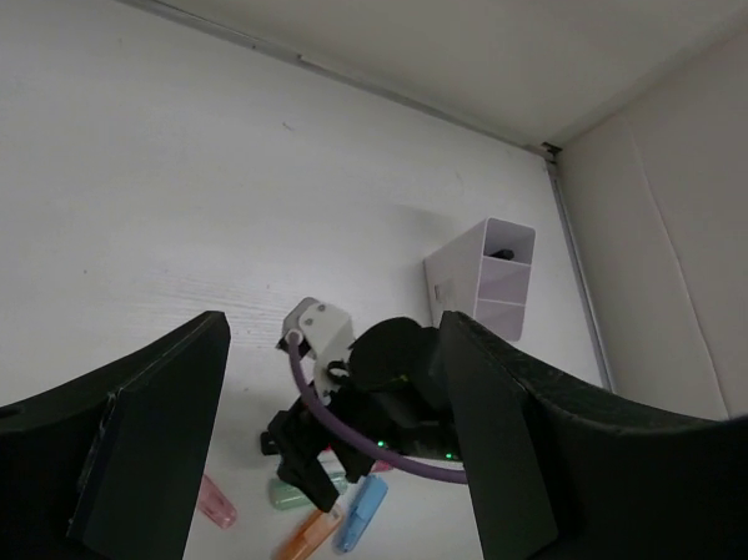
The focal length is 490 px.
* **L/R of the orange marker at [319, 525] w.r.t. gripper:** left
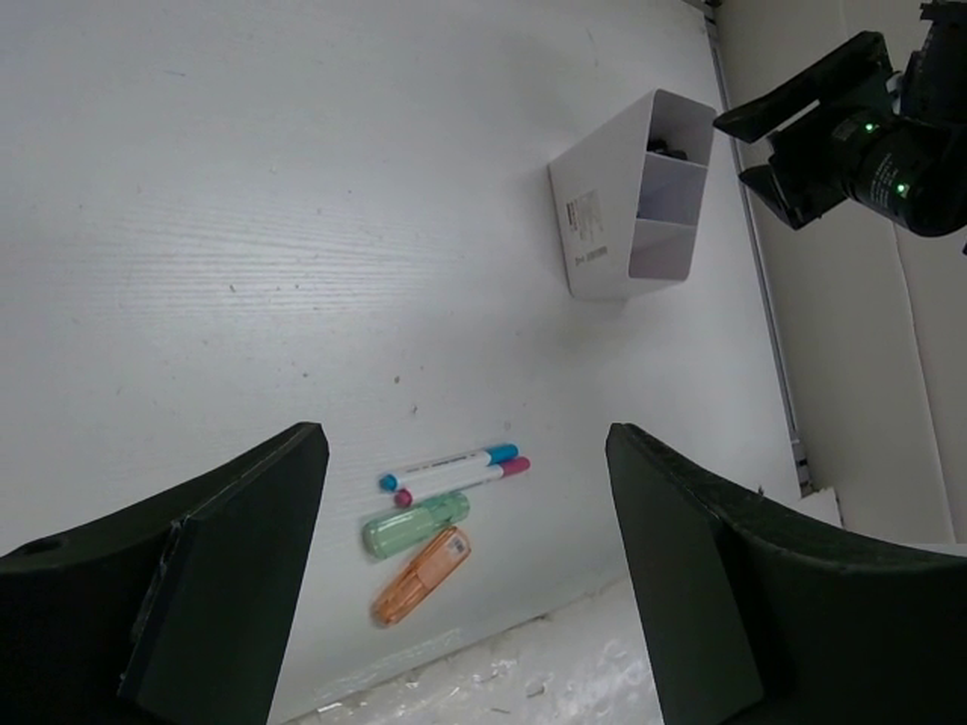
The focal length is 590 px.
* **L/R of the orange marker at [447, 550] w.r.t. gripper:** left
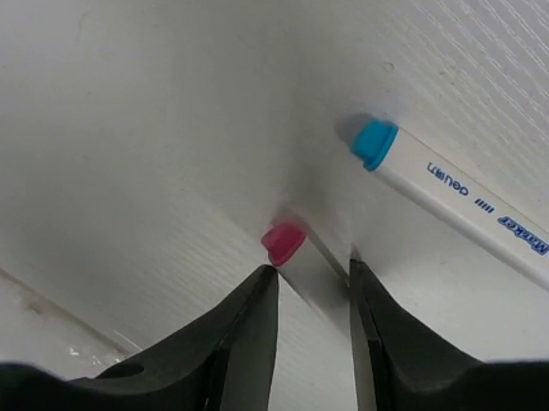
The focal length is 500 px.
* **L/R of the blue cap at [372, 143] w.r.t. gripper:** right
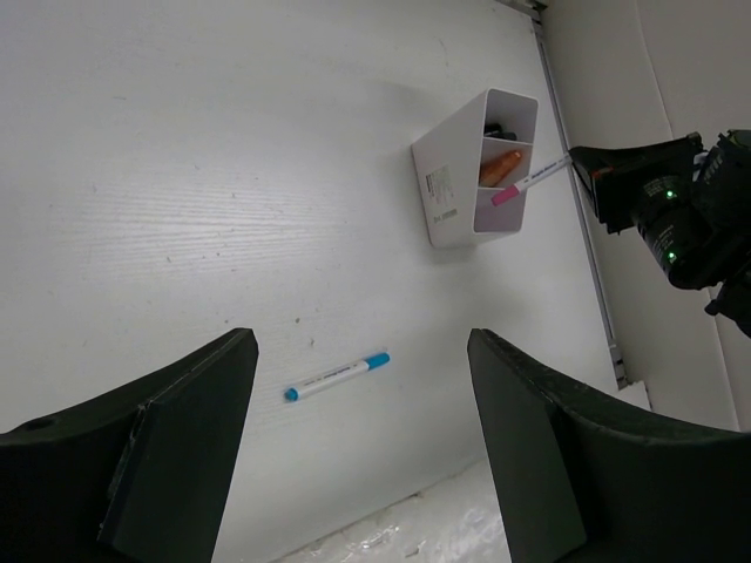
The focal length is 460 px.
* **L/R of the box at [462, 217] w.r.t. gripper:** right
